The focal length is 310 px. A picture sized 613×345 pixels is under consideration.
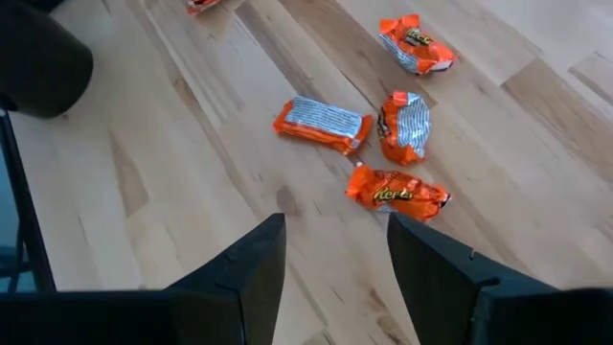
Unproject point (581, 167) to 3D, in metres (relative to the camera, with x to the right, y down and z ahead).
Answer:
(0.193, -0.004, 0.220)

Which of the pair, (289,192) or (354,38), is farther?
(354,38)

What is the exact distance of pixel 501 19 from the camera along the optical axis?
263 mm

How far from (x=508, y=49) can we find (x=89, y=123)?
0.441 meters

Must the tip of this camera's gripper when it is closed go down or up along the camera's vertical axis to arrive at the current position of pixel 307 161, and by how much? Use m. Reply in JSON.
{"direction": "up", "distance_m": 0.028}

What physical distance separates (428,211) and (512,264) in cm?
6.9

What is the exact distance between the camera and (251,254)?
2.88 inches

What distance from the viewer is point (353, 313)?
23.6 centimetres

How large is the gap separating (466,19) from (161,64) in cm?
32.2

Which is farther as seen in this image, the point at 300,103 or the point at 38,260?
the point at 38,260

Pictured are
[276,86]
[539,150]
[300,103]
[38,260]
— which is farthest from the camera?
[38,260]

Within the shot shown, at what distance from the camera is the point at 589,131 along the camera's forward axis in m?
0.225

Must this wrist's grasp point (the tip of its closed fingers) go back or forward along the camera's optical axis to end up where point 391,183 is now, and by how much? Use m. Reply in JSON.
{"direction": "forward", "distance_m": 0.127}

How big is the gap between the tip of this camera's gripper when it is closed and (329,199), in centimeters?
15.4

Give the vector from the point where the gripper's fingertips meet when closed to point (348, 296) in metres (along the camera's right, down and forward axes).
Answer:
(0.017, 0.078, 0.131)

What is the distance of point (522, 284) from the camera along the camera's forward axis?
2.33 inches

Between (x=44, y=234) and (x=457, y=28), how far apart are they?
0.471 metres

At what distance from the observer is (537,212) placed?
0.724ft

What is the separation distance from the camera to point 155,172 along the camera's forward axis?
319 millimetres

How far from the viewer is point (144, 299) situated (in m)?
0.035

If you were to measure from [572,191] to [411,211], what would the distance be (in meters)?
0.114

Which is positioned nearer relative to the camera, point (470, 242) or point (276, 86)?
point (470, 242)

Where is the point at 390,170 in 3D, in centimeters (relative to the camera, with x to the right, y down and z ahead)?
(6.4, -0.2, 25.6)

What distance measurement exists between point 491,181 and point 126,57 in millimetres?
415

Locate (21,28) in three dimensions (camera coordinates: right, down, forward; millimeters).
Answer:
(-295, -146, 312)

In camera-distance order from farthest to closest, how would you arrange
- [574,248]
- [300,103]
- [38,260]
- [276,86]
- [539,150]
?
[38,260] → [276,86] → [300,103] → [539,150] → [574,248]

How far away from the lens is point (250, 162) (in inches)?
11.52
